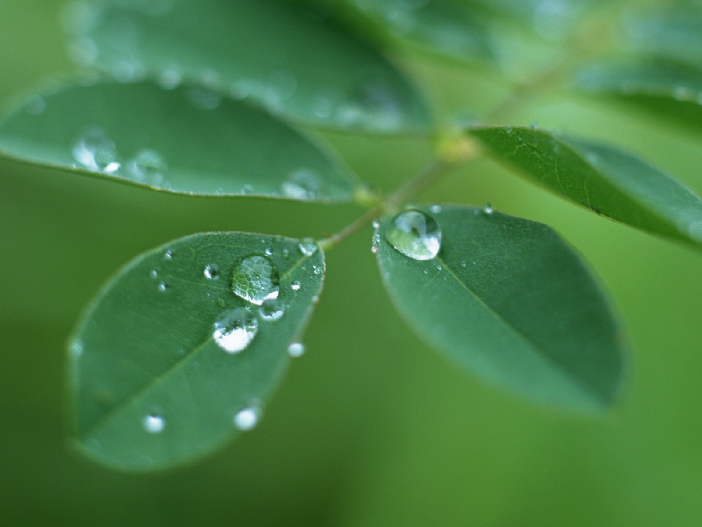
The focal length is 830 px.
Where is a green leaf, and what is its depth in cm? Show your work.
Pixel: (178, 351)
Opposite edges: (81, 448), (298, 241)
Size in pixels = √((298 - 81)² + (448 - 241)²) = 300 px
Real size ≈ 1.9 cm
Distance = focal length · real size / size in pixels = 830 · 1.9 / 300 = 5.3 cm
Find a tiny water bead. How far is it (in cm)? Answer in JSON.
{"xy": [415, 235], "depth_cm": 5.8}
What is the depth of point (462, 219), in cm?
5.9
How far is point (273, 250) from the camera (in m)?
0.057
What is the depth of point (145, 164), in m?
0.064
